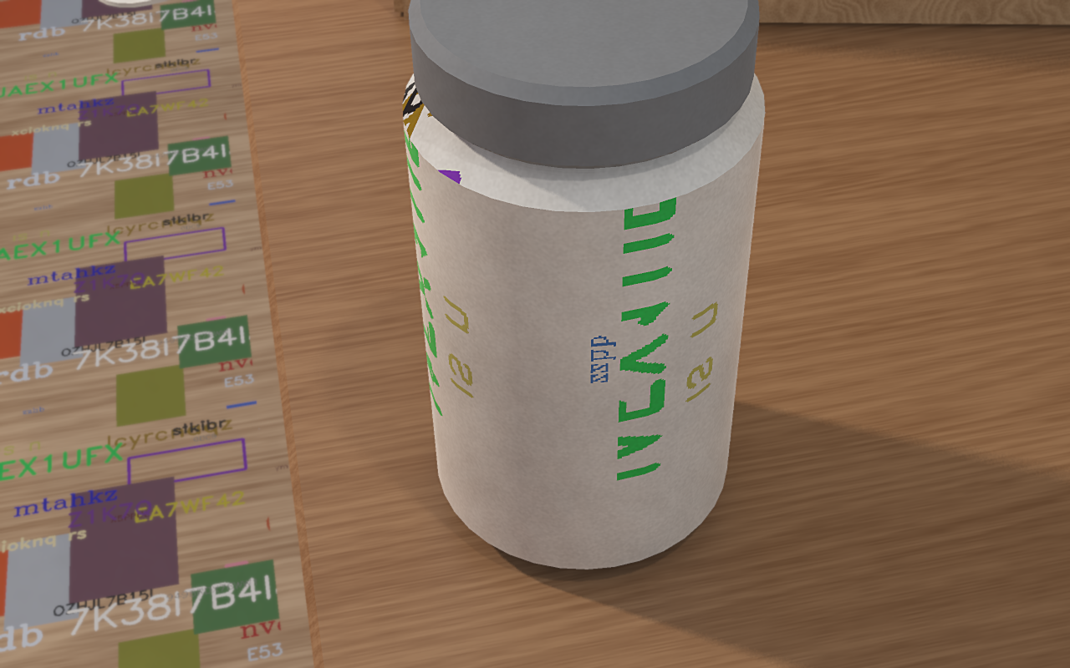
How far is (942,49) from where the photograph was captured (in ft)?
1.41

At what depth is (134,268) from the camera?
1.64 meters

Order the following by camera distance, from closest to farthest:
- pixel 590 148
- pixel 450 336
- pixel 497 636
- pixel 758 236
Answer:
pixel 590 148, pixel 450 336, pixel 497 636, pixel 758 236

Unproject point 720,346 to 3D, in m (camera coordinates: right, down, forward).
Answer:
(0.033, 0.002, 0.262)

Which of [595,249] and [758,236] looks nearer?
[595,249]

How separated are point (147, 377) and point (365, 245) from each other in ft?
3.92

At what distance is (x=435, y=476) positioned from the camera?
0.31 m

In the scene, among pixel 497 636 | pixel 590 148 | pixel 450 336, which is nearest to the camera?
pixel 590 148

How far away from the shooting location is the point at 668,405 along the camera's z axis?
0.853ft

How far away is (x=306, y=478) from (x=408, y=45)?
172 millimetres

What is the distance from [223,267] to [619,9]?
144.9 centimetres

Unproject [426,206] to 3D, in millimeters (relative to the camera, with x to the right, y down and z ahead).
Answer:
(-18, -21, 243)

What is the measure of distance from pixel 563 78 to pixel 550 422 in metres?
0.07

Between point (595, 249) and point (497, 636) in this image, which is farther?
point (497, 636)

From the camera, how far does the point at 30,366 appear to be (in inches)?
60.00

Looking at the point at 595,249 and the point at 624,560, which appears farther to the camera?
the point at 624,560

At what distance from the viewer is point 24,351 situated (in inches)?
60.62

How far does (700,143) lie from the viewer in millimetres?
230

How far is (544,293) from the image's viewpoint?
0.780 ft

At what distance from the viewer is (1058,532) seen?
29.9 cm

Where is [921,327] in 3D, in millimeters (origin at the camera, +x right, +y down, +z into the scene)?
(91, -1, 344)

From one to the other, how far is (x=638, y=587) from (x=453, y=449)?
4.7 cm

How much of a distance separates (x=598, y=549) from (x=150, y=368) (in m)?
1.30
